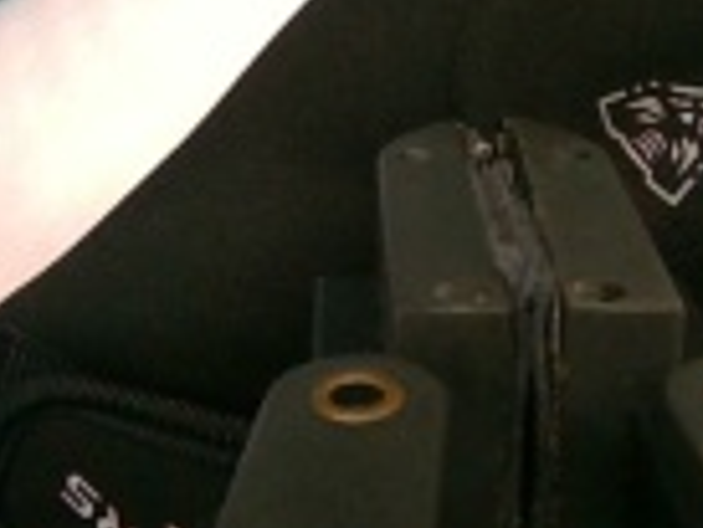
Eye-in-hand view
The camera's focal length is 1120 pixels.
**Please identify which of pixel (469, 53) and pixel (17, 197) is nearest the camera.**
pixel (469, 53)

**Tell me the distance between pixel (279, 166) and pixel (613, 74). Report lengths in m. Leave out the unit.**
0.042

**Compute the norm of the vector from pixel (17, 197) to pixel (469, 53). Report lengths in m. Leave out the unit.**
0.156

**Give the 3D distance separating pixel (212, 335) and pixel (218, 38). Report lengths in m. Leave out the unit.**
0.144

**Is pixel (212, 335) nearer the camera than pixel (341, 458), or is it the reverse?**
pixel (341, 458)

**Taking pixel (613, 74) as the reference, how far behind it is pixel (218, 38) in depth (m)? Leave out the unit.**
0.143

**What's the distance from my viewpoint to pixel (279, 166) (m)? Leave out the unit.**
0.139

